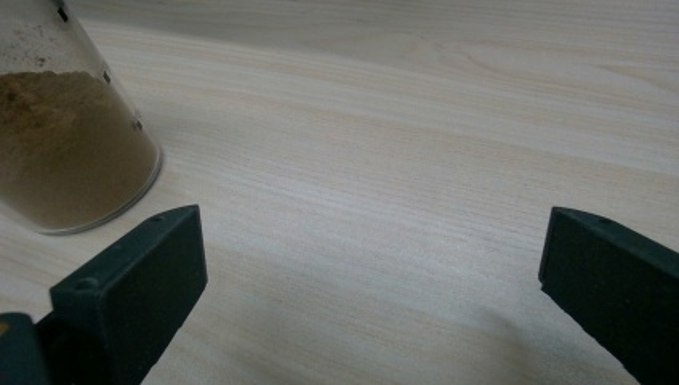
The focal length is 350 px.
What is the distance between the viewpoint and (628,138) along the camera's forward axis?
0.189 m

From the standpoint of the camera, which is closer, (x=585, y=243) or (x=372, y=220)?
(x=585, y=243)

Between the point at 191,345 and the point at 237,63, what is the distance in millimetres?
197

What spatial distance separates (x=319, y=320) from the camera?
0.454 ft

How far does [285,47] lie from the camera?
26.7 centimetres

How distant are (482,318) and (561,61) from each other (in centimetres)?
19.6

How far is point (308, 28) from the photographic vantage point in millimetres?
283

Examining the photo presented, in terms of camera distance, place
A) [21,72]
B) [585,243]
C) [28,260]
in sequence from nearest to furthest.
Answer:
[585,243] → [21,72] → [28,260]

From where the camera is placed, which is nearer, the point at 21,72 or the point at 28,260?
the point at 21,72

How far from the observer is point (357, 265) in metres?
0.152

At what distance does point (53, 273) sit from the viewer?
157mm

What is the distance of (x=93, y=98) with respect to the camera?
148 millimetres

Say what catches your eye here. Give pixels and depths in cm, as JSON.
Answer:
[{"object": "powder jar", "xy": [69, 145], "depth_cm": 14.5}]

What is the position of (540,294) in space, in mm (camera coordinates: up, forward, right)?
(-41, 139, 81)

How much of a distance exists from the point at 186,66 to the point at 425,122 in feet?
0.592

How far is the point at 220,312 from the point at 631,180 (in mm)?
203

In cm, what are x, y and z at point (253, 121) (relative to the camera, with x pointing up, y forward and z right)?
(4.4, 21.5, -5.2)

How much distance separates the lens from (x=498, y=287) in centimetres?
14.2
